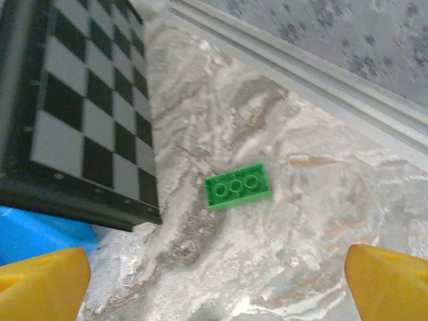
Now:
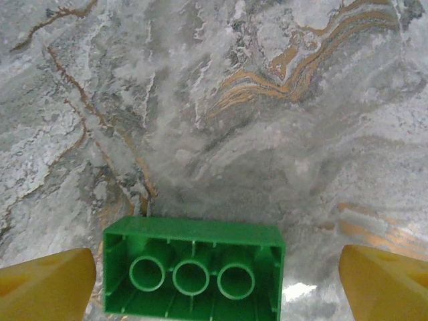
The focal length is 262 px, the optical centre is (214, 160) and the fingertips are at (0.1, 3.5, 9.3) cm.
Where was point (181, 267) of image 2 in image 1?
[232, 185]
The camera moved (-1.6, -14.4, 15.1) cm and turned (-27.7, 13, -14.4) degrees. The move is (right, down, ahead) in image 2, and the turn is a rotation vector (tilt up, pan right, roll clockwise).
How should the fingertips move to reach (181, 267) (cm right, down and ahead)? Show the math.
In image 1: (232, 185)
Lens distortion: small
Without the rotation = (232, 185) rotated by (27.7, -13, 14.4) degrees = (181, 49)
Parallax in y = 49 - 267 = -218 px
Pixels from centre = 49 - 160 = -111 px
Depth = (focal length * move down - pixels from centre * move ahead) / parallax = (262 * (-14.4) - (-111) * 15.1) / (-218) = (-3772.8 - (-1676.1)) / (-218) = -2096.7 / (-218) = 9.6 cm
Right of the camera = (x - centre x) * depth / focal length = (181 - 214) * 9.6 / 262 = -1.2 cm
Down from the camera = (y - centre y) * depth / focal length = (267 - 160) * 9.6 / 262 = 3.9 cm
From the fingertips = (right, down, depth) - fingertips = (-1.2, 3.9, 9.6) - (0.1, 3.5, 9.3) = (-1.3, 0.4, 0.3) cm
Would closing now pinch that exact spot? yes
